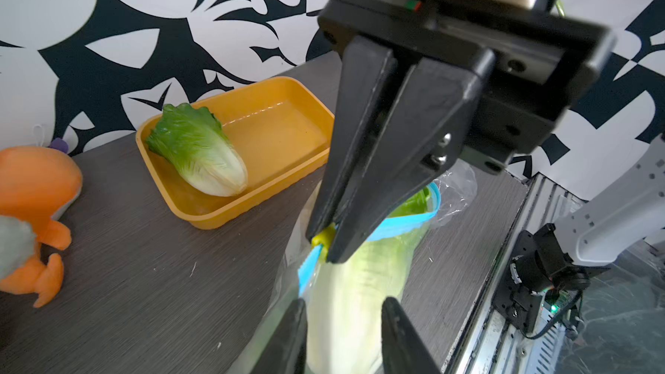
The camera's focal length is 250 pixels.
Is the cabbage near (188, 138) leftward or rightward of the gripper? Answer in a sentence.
Compared with the jaws, the cabbage near (188, 138) is off to the left.
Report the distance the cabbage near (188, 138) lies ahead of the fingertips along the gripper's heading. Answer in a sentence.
Ignoring sideways offset, the cabbage near (188, 138) is ahead of the fingertips along the gripper's pointing direction by 33.2 cm.
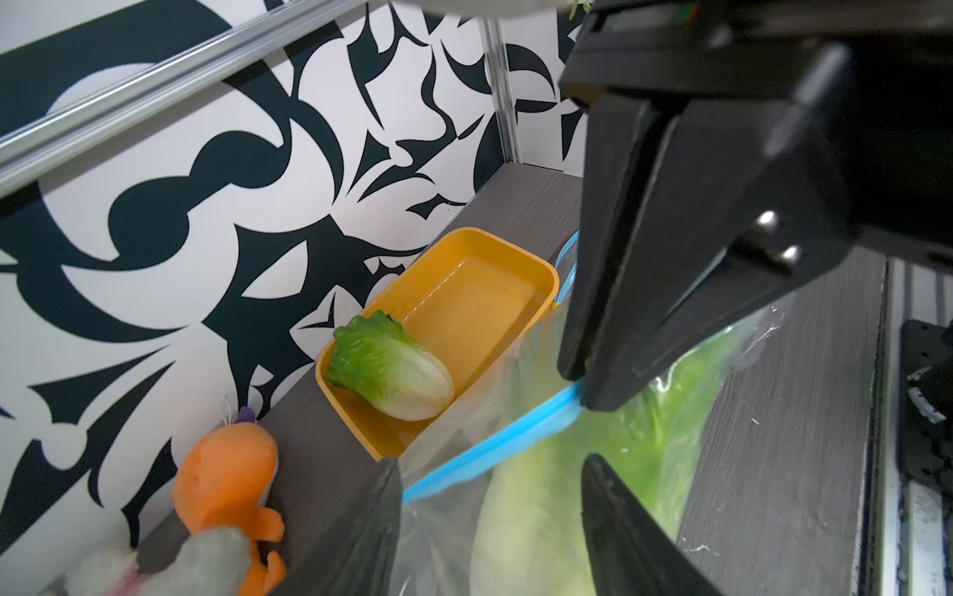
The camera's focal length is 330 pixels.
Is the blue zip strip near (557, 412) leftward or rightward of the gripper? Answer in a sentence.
Compared with the jaws, the blue zip strip near (557, 412) is off to the right.
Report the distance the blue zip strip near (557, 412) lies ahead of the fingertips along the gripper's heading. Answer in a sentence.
Ignoring sideways offset, the blue zip strip near (557, 412) is ahead of the fingertips along the gripper's pointing direction by 1.8 cm.
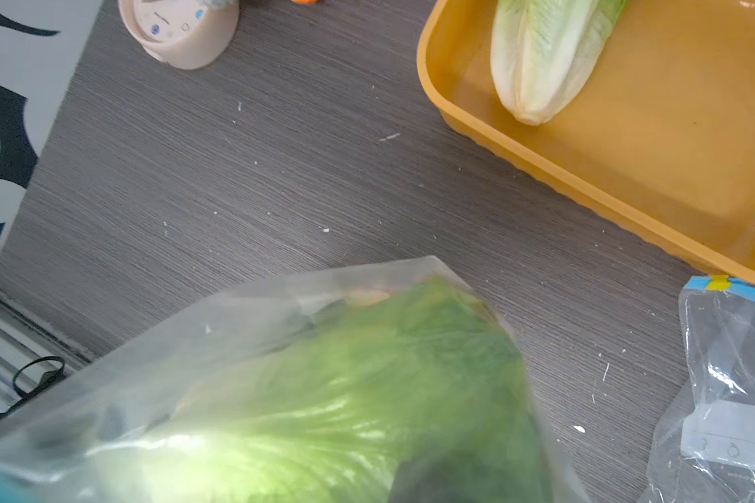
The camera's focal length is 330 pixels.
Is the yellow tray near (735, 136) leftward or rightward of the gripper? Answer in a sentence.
Compared with the jaws, the yellow tray near (735, 136) is off to the right.
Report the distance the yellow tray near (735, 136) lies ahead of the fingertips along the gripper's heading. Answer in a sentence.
Ignoring sideways offset, the yellow tray near (735, 136) is ahead of the fingertips along the gripper's pointing direction by 25.8 cm.
